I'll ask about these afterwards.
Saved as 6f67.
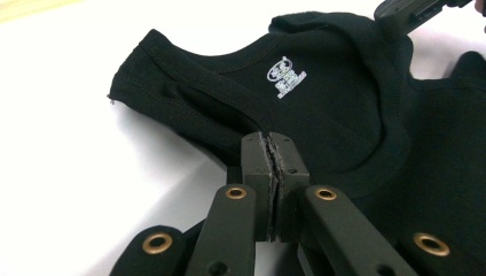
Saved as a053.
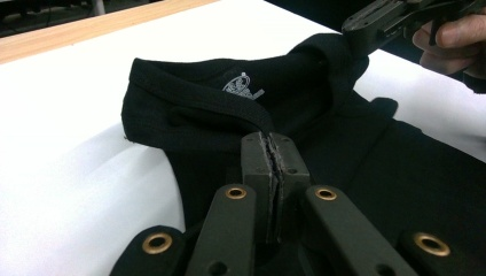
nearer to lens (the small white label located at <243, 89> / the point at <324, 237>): point at <324, 237>
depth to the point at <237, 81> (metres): 0.184
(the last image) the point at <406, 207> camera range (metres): 0.225
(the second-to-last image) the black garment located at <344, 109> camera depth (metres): 0.186
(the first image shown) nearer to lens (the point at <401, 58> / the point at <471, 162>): point at <471, 162>
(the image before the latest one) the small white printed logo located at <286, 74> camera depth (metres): 0.193
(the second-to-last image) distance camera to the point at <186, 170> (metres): 0.143
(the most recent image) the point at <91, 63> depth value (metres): 0.289
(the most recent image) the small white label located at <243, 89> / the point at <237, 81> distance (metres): 0.008
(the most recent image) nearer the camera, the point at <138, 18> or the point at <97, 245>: point at <97, 245>
